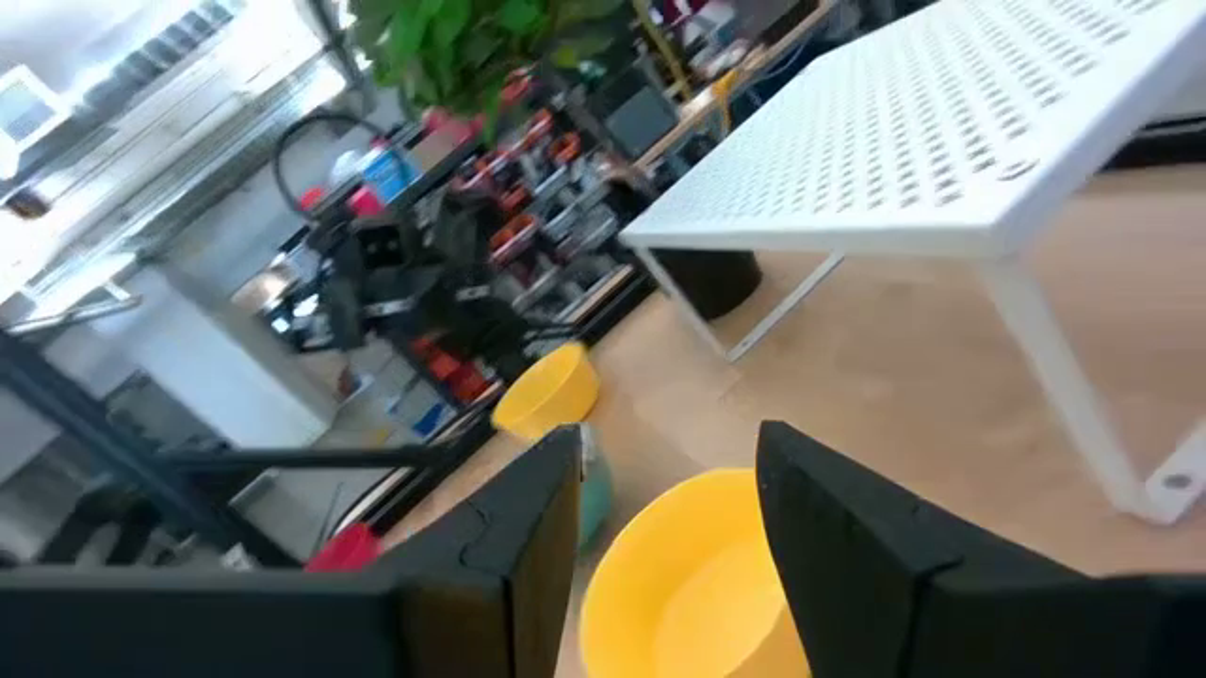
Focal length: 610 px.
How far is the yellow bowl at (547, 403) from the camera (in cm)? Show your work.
Actual size ≈ 11.5 cm
Edge pixels: (495, 421), (594, 371)
Apparent size = √((594 − 495)² + (421 − 371)²) = 111 px
Depth = focal length × actual size ÷ apparent size = 610 × 11.5 ÷ 111 = 63.2 cm
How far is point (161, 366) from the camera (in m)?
4.347
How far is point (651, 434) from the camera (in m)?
0.490
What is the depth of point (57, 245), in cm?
363.0
